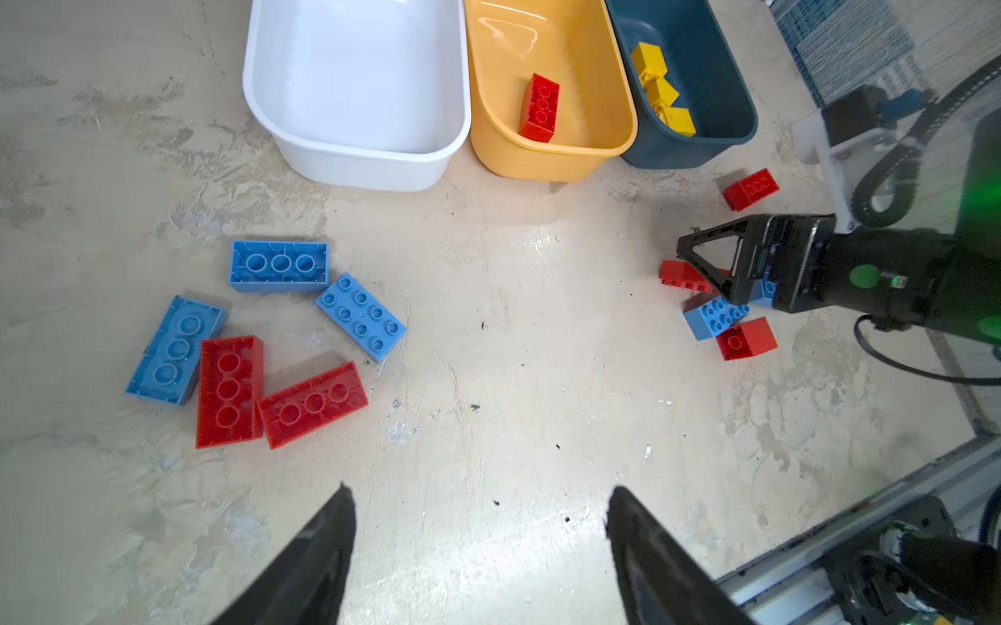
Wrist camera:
Input: Tell which is farther away: the red lego at (310,404) or the orange tub.
Output: The orange tub
Input: Which is farther out, the yellow brick at (648,57) or the blue brick at (165,378)?
Output: The yellow brick
Input: Do you know how wide the red lego at (310,404) is?
Output: Approx. 3.2 centimeters
